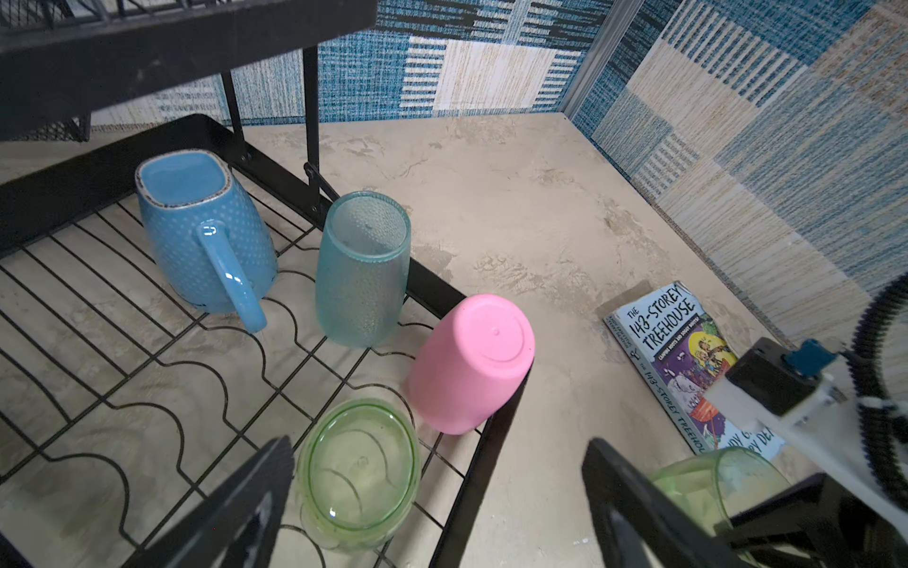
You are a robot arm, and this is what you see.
Considering the grey-teal cup at <362, 271> and the opaque pink cup at <472, 364>, which is farther from the gripper's fingertip position?
the grey-teal cup
Pick the blue mug as your reference: is the opaque pink cup at <472, 364> to the left or to the right in the frame?
right
If the camera-carrying gripper advances 30 centimeters, do the fingertips travel past the point even with the blue mug?
yes
What vertical direction in the picture is the opaque pink cup at <472, 364> from the blue mug, up or down?
down
